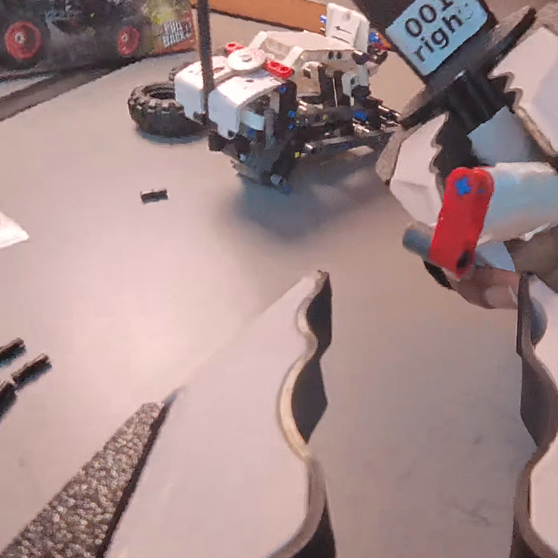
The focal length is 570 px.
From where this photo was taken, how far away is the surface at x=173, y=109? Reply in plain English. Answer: Roughly 47.1 cm.
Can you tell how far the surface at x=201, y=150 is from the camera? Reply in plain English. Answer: It's 46.9 cm away.
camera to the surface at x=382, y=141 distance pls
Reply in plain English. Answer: Its depth is about 47.2 cm.
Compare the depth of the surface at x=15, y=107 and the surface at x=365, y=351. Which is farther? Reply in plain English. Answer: The surface at x=15, y=107 is deeper.
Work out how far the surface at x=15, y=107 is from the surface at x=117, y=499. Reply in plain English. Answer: I get 49.7 cm.
